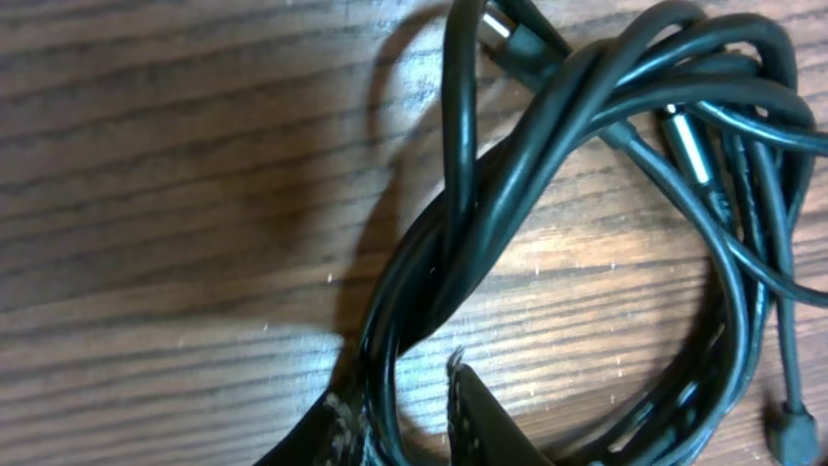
| three-part end effector move to the small black plug (m) | right by 0.142, down by 0.062, forward by 0.038 |
